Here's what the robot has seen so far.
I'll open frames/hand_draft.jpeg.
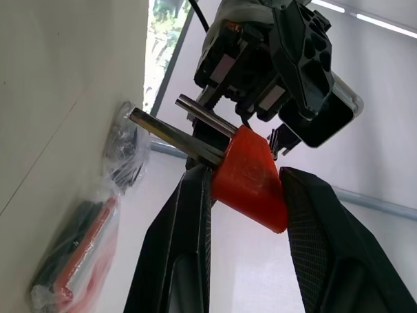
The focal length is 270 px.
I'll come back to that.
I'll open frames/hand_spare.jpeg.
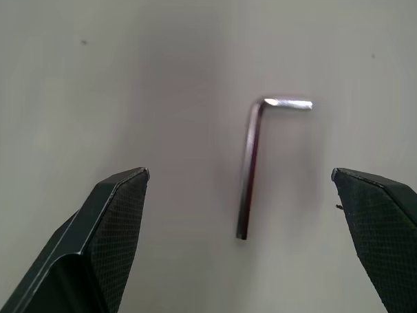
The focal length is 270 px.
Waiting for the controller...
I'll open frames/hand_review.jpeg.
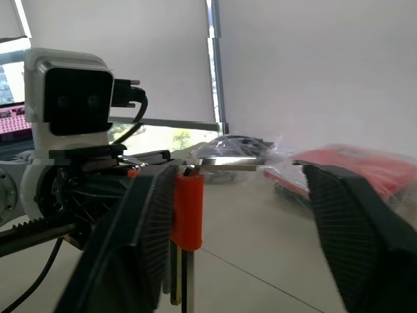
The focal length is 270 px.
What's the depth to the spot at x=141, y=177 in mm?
80 millimetres
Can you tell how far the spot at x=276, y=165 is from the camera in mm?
525 millimetres
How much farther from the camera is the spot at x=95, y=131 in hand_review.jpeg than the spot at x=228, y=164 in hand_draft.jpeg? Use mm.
82 millimetres
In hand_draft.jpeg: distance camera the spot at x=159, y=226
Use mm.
67 millimetres
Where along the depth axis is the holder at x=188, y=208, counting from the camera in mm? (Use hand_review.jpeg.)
105 millimetres
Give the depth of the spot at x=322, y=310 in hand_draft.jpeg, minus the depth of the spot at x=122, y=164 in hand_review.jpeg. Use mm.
-109 millimetres
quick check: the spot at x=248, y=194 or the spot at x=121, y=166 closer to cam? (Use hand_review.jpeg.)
The spot at x=121, y=166
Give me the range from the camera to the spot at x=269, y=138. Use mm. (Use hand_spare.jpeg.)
134 millimetres
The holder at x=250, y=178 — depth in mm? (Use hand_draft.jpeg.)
97 millimetres
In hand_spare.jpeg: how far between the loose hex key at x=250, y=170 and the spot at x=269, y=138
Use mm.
19 millimetres
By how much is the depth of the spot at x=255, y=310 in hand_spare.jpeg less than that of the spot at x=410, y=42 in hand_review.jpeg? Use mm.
459 millimetres
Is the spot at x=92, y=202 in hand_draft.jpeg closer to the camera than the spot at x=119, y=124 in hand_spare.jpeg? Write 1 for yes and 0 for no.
0
